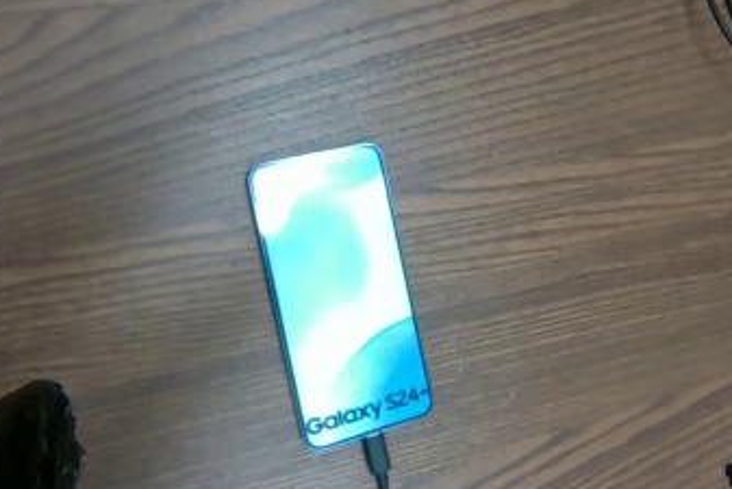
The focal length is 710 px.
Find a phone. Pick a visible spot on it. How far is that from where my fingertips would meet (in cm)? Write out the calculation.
Where the fingertips would meet: at (413, 423), depth ≈ 9.5 cm
Phone: at (320, 192), depth ≈ 38.9 cm
Forward = object depth - fingertip depth = 38.9 - 9.5 = 29.4 cm
Right of the fingertips ≈ -5.4 cm
Down from the fingertips ≈ -2.3 cm
Distance = √(forward² + right² + down²) = √(29.4² + (-5.4)² + (-2.3)²) = 30.0 cm
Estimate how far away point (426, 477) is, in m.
0.41
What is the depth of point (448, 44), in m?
0.43
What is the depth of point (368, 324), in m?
0.39
